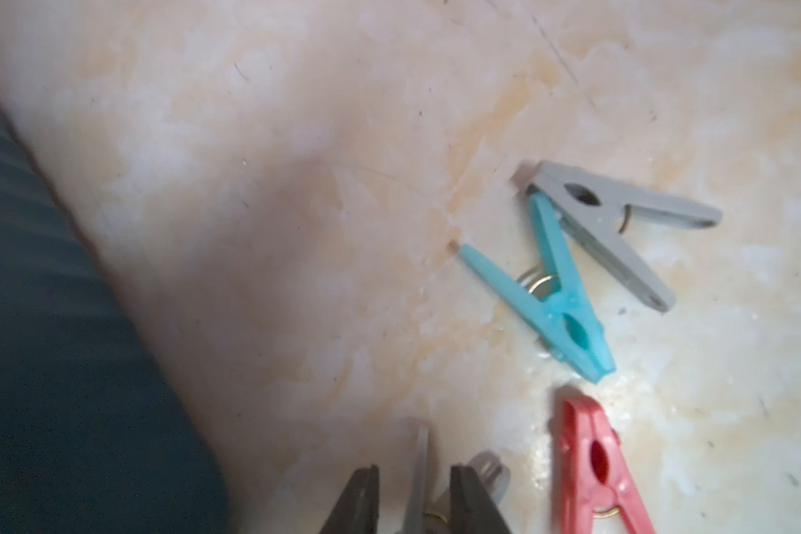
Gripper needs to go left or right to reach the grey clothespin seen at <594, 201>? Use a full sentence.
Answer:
In the photo, the grey clothespin seen at <594, 201> is found to the right of the gripper.
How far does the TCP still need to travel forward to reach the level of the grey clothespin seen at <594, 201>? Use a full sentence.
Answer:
The forward offset of the grey clothespin seen at <594, 201> from the gripper's fingertips along the tool axis is 2.0 inches.
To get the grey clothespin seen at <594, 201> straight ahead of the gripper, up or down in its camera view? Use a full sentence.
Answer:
To point straight at the grey clothespin seen at <594, 201>, the robot's hand shifts in its camera picture up.
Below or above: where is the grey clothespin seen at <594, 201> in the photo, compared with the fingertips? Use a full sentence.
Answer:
The grey clothespin seen at <594, 201> appears above the fingertips in the photo.
